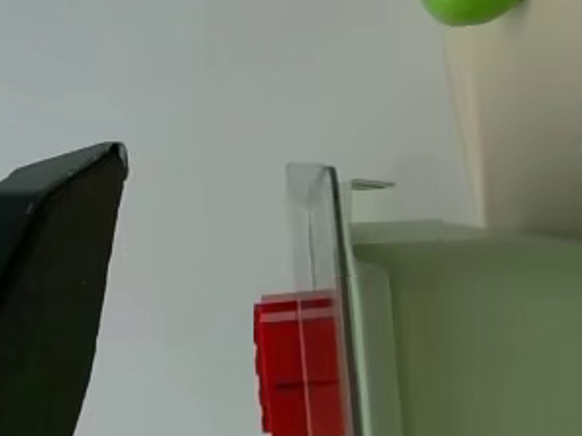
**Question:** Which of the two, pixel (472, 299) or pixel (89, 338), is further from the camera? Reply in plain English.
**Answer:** When pixel (472, 299) and pixel (89, 338) are compared by camera distance, the farther is pixel (472, 299).

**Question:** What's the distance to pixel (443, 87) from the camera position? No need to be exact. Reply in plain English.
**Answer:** Pixel (443, 87) appears at a camera distance of 0.71 m.

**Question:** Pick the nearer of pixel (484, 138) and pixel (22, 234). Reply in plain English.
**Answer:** Comparing pixel (484, 138) and pixel (22, 234), the smaller distance from the camera belongs to pixel (22, 234).

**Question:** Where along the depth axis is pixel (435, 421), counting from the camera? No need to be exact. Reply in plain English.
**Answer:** The estimated depth of pixel (435, 421) from the camera is 0.31 m.

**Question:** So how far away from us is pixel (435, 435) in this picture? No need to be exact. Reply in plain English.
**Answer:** Pixel (435, 435) has a depth from the camera of 0.31 m.

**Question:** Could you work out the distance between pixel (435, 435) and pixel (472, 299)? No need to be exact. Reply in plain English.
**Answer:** Straight-line distance, pixel (435, 435) to pixel (472, 299): 0.05 m.

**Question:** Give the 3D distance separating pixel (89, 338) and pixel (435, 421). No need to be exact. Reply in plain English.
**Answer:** The direct distance between pixel (89, 338) and pixel (435, 421) works out to 0.24 m.

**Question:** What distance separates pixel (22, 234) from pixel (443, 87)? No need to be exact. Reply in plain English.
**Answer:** Measured point to point, pixel (22, 234) and pixel (443, 87) are 0.67 m apart.

